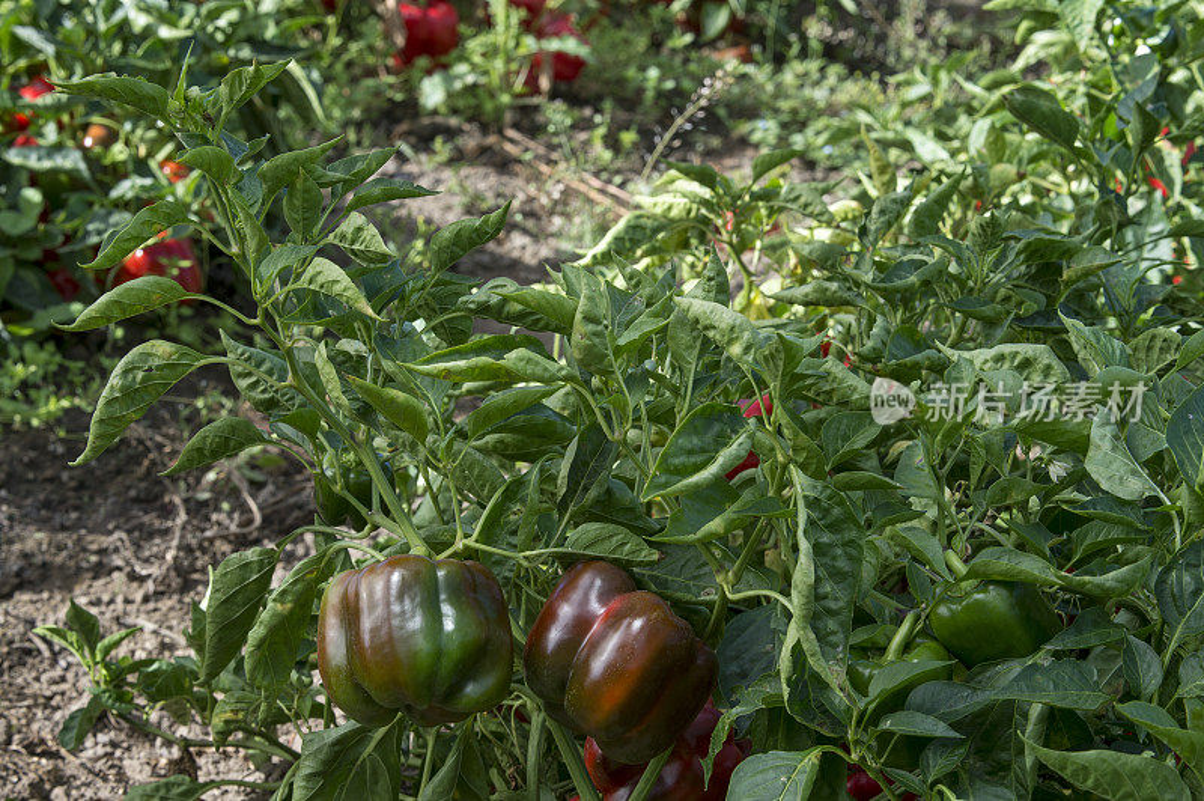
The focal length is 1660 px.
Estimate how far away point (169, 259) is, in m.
1.756
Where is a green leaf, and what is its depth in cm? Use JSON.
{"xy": [136, 390], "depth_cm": 80.7}
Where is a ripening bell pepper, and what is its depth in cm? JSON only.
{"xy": [617, 663], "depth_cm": 79.4}
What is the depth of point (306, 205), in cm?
83.1
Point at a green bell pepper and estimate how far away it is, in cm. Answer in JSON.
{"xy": [994, 622], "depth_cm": 78.6}
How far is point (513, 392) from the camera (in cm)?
77.8
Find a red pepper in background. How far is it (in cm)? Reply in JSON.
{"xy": [163, 264], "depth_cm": 175.7}
